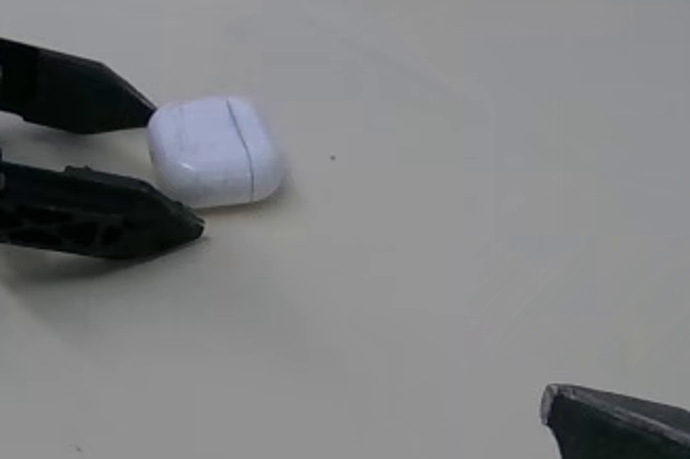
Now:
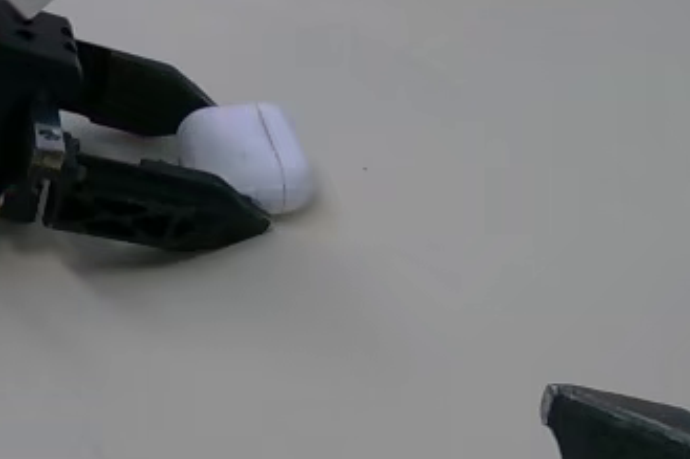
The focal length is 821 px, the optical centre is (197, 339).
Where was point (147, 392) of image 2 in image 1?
[78, 402]
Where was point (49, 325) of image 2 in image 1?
out of view
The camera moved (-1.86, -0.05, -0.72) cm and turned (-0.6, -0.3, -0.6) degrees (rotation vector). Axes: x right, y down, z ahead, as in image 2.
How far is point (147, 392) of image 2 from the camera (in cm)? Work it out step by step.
Same point in image 1: (78, 402)
Lens distortion: small
Corrected for the turn = (78, 402) rotated by (0.6, 0.3, 0.6) degrees = (82, 392)
Disparity in x = 82 − 147 = -65 px
Pixels from centre = 82 − 197 = -115 px
Depth = (focal length × move right − pixels from centre × move ahead) / disparity = (821 × (-1.86) − (-115) × (-0.72)) / (-65) = (-1527.06 − 82.8) / (-65) = -1609.86 / (-65) = 24.8 cm
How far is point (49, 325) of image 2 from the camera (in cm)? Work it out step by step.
Same point in image 1: out of view, so can't triangulate
Depth by eye ≈ 25.9 cm
